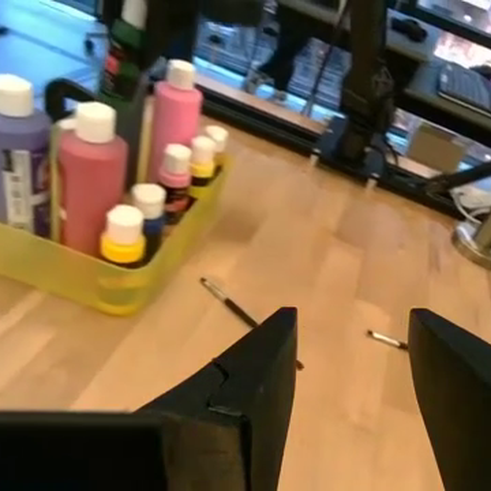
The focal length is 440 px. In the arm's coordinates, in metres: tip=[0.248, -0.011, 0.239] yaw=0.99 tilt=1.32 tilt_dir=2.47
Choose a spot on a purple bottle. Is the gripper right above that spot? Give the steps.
Purple bottle: pixel (14, 147)
Spot straight below the gripper: below the picture
Error right in the picture ≈ -0.205 m
Error up in the picture ≈ 0.236 m
Picture right, in the arm's axes = (cos(yaw), sin(yaw)) = (cos(0.99), sin(0.99)) = (0.549, 0.836)
Picture up, in the arm's axes = (-sin(yaw), cos(yaw)) = (-0.836, 0.549)
Move = error right × picture right + error up × picture up = -0.205 × (0.549, 0.836) + 0.236 × (-0.836, 0.549) = (-0.310, -0.042) m
New position = tip + move = (0.248, -0.011) + (-0.310, -0.042) = (-0.062, -0.053) m
Length of the move = √((-0.310)² + (-0.042)²) = 0.313 m
Lined up (within 0.02 m)? 0.313 ≥ 0.02, so no
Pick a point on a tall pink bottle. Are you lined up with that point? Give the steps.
Tall pink bottle: pixel (93, 167)
Spot straight below the gripper: below the picture
Error right in the picture ≈ -0.146 m
Error up in the picture ≈ 0.231 m
Picture right, in the arm's axes = (cos(yaw), sin(yaw)) = (cos(0.99), sin(0.99)) = (0.549, 0.836)
Picture up, in the arm's axes = (-sin(yaw), cos(yaw)) = (-0.836, 0.549)
Move = error right × picture right + error up × picture up = -0.146 × (0.549, 0.836) + 0.231 × (-0.836, 0.549) = (-0.273, 0.005) m
New position = tip + move = (0.248, -0.011) + (-0.273, 0.005) = (-0.025, -0.006) m
Length of the move = √((-0.273)² + 0.005²) = 0.273 m
Lined up (within 0.02 m)? 0.273 ≥ 0.02, so no
